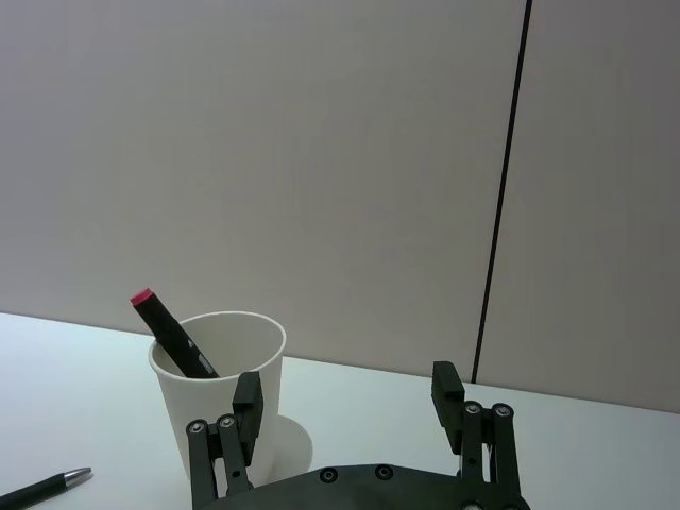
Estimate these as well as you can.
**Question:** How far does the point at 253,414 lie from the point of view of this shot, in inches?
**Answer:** 5.9

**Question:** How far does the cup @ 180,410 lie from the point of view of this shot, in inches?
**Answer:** 10.1

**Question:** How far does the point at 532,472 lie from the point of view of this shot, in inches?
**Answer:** 12.8

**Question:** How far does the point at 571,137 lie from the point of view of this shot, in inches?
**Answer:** 12.8

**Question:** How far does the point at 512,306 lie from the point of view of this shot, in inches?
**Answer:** 15.2

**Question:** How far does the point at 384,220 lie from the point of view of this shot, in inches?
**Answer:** 15.3

